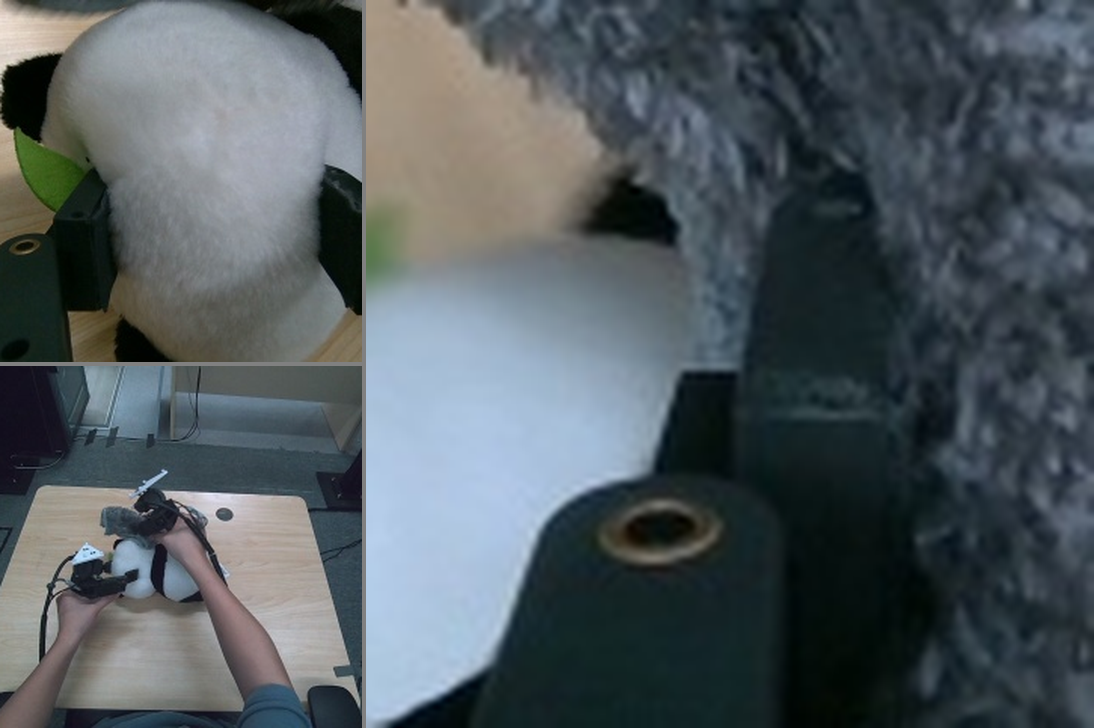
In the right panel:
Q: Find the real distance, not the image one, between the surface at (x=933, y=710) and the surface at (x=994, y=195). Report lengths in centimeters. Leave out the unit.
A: 2.8
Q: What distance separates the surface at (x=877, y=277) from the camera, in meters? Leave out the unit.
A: 0.089
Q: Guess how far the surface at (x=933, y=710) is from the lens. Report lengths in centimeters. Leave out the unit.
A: 7.9
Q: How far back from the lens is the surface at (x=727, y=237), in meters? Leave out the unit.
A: 0.099
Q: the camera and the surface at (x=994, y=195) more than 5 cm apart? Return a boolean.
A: true
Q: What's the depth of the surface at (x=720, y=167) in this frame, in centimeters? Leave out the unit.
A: 9.8
